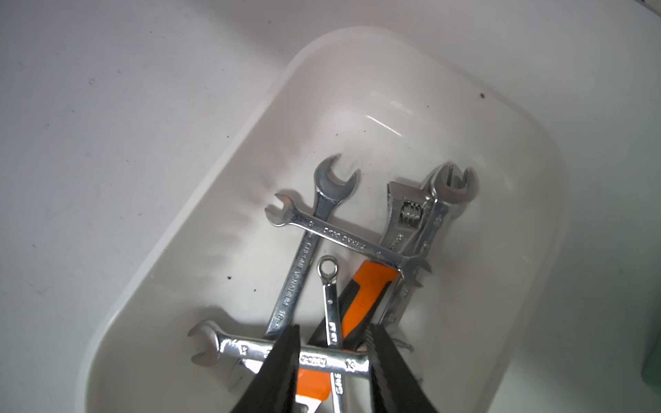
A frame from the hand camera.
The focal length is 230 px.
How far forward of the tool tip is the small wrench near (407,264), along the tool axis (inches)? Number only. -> 2.4
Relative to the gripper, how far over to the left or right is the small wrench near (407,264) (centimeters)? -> right by 5.2
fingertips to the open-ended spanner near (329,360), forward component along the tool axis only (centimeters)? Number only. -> 2.8
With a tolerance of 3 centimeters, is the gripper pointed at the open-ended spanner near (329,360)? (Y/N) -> N
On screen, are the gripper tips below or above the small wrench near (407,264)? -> below
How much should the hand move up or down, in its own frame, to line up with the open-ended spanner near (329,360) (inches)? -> down by 2.3
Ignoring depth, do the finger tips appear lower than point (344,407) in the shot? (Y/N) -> N
